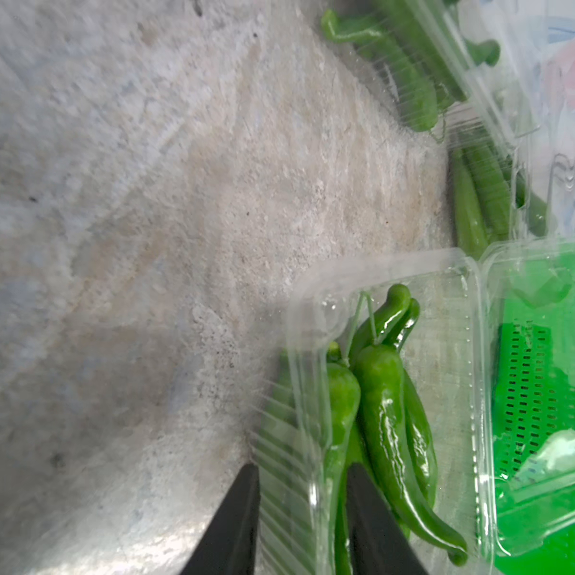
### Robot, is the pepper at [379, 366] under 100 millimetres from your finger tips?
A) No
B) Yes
B) Yes

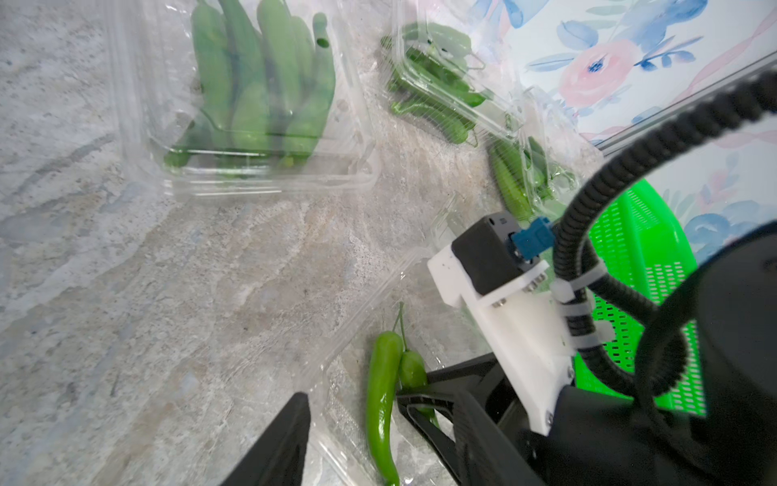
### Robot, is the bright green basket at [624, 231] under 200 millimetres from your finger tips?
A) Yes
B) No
B) No

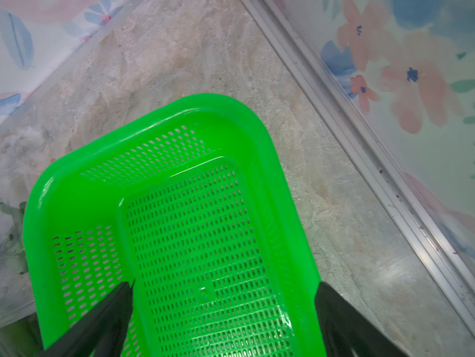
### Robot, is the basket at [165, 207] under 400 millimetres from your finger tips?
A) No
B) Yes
B) Yes

